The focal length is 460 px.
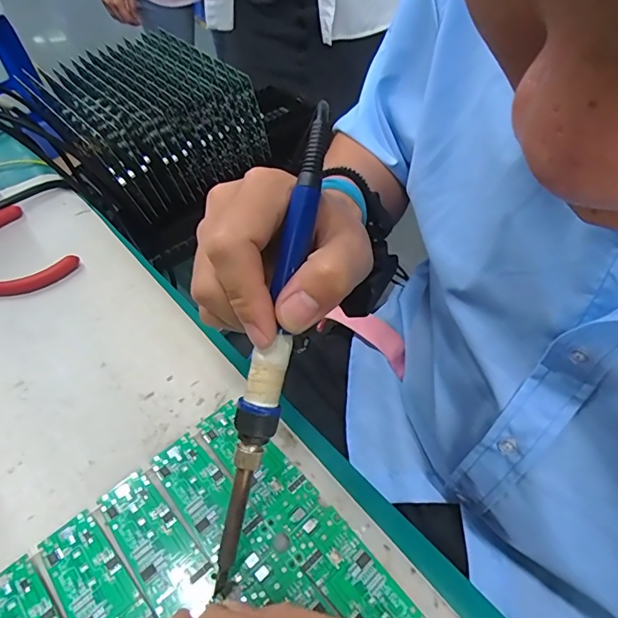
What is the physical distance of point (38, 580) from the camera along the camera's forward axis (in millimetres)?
212

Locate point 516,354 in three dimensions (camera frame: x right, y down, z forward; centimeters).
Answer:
(13.7, 3.0, 31.1)

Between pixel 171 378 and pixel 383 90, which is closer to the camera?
pixel 171 378

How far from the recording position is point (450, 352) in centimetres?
37.7

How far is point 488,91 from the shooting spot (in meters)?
0.259

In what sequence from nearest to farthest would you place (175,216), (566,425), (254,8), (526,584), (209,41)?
1. (566,425)
2. (526,584)
3. (175,216)
4. (254,8)
5. (209,41)

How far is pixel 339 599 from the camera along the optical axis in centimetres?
21.1

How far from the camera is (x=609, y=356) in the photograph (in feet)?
0.846

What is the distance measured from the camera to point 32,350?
0.958 feet

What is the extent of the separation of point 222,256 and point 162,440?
13.1 cm

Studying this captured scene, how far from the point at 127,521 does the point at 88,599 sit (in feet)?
0.109

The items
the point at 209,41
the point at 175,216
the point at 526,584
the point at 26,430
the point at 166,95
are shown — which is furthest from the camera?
the point at 209,41

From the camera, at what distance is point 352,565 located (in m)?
0.219

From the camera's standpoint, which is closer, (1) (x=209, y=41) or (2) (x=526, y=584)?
(2) (x=526, y=584)

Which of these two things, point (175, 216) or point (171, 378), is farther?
point (175, 216)

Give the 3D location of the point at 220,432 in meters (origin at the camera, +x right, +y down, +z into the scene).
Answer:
(-0.048, 0.067, 0.256)

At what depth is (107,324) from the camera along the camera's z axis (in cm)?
31.0

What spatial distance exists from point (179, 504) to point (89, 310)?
15.2 centimetres

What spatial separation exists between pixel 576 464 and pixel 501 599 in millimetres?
154

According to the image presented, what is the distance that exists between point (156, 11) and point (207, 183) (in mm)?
649

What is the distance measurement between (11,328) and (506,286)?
0.317 meters

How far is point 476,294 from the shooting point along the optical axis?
0.314 m

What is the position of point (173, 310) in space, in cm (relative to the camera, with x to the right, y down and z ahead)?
(-9.5, 0.1, 32.2)
